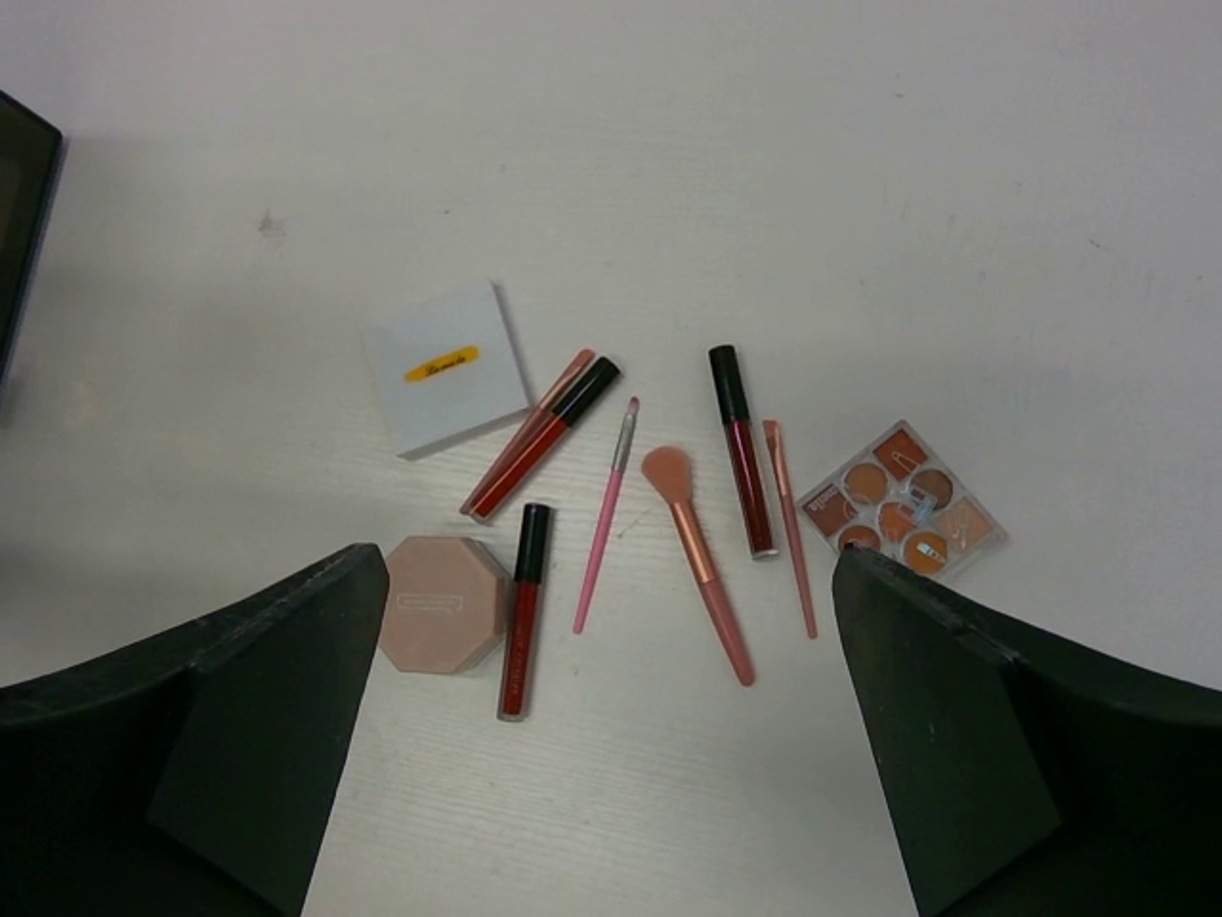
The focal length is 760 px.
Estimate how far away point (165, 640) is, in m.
0.09
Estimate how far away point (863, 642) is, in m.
0.13
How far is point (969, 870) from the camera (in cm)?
9.2
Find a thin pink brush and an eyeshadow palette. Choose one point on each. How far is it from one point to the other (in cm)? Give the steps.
Thin pink brush: at (631, 419), depth ≈ 37.5 cm
Eyeshadow palette: at (892, 501), depth ≈ 34.4 cm
Gap in the image plane ≈ 12.5 cm
Depth gap = 37.5 - 34.4 = 3.1 cm
Straight-line distance = √(gap in the image plane² + depth gap²) = √(12.5² + 3.1²) = 12.9 cm
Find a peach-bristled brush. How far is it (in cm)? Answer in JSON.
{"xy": [669, 467], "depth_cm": 36.2}
